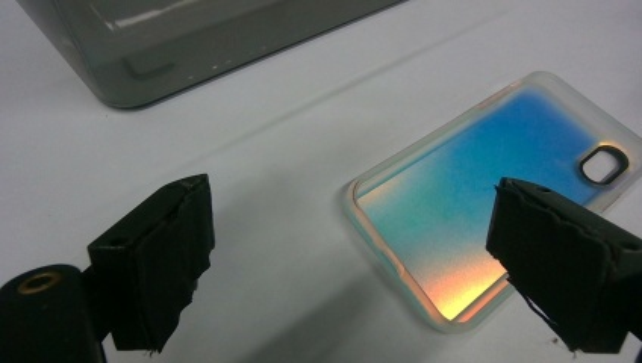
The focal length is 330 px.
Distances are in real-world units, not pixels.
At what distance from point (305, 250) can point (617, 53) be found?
239 millimetres

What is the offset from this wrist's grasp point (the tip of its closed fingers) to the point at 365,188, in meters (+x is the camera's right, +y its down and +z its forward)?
(0.011, -0.005, 0.040)

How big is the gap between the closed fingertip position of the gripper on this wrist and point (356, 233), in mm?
34

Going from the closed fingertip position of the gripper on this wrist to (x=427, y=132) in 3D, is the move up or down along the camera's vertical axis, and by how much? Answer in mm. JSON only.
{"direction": "up", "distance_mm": 33}

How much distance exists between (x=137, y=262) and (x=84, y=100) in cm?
14.5

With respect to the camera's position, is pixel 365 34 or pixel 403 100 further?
pixel 365 34

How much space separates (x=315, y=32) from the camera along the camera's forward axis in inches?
7.51

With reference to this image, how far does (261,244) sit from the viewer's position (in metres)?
0.139

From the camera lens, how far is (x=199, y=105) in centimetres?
16.8

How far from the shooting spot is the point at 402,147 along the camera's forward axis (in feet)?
0.546

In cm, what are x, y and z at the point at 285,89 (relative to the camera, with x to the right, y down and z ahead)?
(-1.9, -4.9, 17.7)

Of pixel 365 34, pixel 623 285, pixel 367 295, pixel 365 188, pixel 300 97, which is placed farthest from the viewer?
pixel 365 34

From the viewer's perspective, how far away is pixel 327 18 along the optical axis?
0.616 feet

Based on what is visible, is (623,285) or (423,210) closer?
(623,285)

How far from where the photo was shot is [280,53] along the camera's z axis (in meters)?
0.188

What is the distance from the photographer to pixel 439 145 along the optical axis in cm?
16.7

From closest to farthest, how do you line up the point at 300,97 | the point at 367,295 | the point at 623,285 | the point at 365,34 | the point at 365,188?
the point at 623,285, the point at 367,295, the point at 365,188, the point at 300,97, the point at 365,34

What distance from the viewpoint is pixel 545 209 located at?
0.240 feet

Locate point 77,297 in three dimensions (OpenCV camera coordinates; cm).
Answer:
(-4.1, 2.0, 5.5)

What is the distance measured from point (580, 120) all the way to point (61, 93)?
27.8cm

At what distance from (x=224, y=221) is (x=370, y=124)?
0.087 m

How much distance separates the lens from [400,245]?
0.467 feet

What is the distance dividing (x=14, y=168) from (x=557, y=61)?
0.299m

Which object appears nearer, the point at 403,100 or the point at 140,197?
the point at 140,197

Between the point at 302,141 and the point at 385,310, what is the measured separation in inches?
3.38

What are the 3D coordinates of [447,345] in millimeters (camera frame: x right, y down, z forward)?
(49, 64, 127)

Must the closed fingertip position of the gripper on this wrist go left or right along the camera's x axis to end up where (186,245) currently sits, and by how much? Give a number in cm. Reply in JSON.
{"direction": "left", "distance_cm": 4.2}
